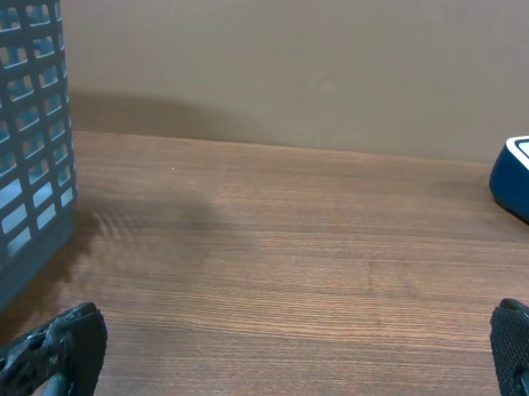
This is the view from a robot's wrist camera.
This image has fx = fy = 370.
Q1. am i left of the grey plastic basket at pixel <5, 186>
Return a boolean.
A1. False

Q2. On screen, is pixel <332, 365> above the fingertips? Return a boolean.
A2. False.

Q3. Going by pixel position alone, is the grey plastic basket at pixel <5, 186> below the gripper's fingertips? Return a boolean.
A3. False.

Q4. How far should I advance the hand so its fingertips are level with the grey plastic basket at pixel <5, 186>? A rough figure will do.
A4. 16 cm.

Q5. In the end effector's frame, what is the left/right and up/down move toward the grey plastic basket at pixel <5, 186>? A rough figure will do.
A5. Left 21 cm, down 4 cm.

